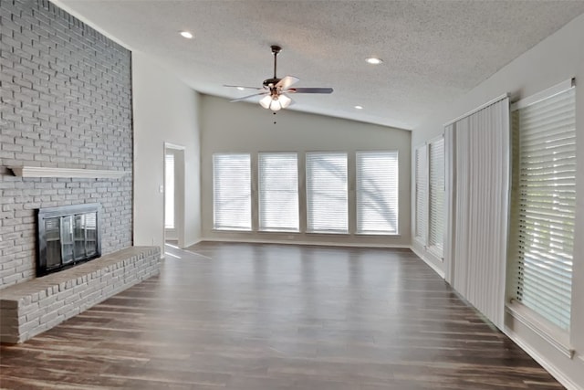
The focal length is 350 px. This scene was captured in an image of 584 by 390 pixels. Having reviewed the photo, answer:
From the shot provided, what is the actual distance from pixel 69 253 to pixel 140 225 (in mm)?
1548

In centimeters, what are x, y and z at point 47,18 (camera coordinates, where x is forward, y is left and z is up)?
(405, 283, 204)

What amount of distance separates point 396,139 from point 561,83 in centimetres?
514

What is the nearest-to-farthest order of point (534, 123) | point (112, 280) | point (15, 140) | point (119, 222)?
point (534, 123) < point (15, 140) < point (112, 280) < point (119, 222)

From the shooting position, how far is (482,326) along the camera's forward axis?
3.52 m

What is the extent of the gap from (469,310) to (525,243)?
118 centimetres

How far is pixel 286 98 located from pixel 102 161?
2.94 meters

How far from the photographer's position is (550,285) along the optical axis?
2.80 metres

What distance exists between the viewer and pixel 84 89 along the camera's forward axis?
467cm

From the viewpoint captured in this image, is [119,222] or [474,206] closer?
[474,206]

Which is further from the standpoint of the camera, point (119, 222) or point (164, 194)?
point (164, 194)

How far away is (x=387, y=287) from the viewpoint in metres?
4.80

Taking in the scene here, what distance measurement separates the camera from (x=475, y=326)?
3.52 meters

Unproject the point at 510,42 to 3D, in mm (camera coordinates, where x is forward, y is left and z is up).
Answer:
(2828, -1765, 1231)

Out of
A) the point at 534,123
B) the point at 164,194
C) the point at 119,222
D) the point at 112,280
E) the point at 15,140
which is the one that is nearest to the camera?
the point at 534,123

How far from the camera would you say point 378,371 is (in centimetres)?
270

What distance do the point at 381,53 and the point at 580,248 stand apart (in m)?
2.37

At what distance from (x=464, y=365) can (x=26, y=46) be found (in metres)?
5.25

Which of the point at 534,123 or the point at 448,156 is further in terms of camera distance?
the point at 448,156

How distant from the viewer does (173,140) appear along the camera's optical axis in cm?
701

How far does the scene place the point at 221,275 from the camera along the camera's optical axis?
540cm

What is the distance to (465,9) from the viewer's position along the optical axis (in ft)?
7.91

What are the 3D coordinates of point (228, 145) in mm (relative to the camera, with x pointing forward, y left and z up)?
(8289, 1501, 1166)
